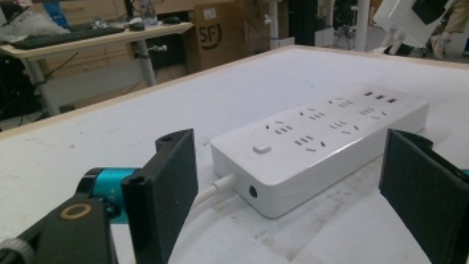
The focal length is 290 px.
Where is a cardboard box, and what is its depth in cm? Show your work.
Location: (213, 40)
Edges: (184, 39), (243, 34)
Size in pixels = √((243 - 184)² + (39 - 34)²) = 59 px
True size ≈ 59.1 cm
Depth = focal length × true size / size in pixels = 290 × 59.1 / 59 = 290.5 cm
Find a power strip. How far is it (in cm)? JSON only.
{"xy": [289, 154], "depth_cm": 21.5}
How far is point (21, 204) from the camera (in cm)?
22.9
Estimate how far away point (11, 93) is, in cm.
222.8
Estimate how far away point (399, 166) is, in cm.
9.6
